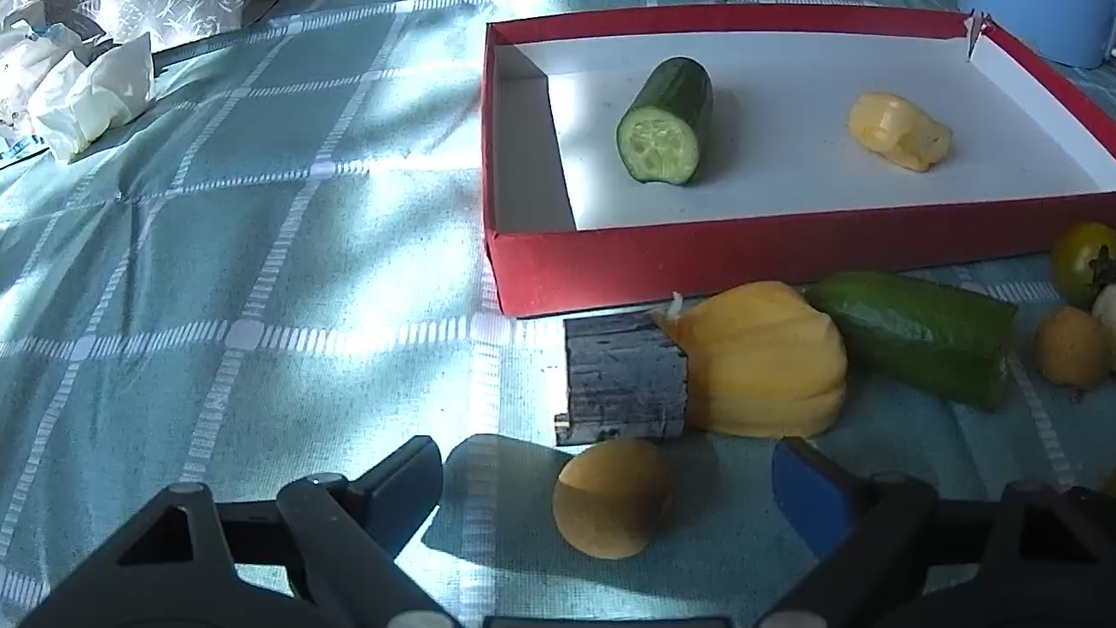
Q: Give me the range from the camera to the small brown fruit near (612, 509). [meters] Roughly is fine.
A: Around 0.14 meters.
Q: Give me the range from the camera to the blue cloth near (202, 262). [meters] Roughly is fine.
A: Around 0.23 meters.
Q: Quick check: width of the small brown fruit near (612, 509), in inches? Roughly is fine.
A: Probably around 1 inch.
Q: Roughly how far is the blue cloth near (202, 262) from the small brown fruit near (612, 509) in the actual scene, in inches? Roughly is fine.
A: About 8 inches apart.
